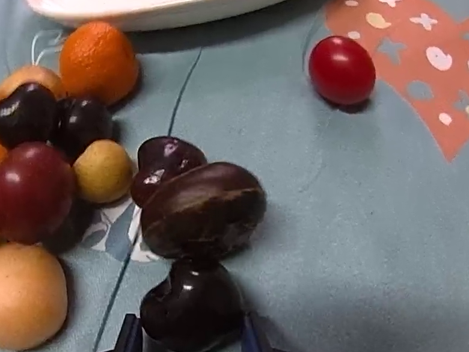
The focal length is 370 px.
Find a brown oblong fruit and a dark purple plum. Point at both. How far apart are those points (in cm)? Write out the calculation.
Brown oblong fruit: at (202, 209), depth: about 10.9 cm
Dark purple plum: at (190, 304), depth: about 10.9 cm
Offset in the image plane: about 2.9 cm
Depth offset = 10.9 - 10.9 = 0.0 cm
Distance = sqrt(offset in the image plane^2 + depth offset^2) = sqrt(2.9^2 + 0.0^2) = 2.9 cm
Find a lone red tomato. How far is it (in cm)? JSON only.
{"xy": [340, 70], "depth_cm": 13.9}
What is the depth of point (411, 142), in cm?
14.1
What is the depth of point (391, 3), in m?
0.18
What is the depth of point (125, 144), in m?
0.17
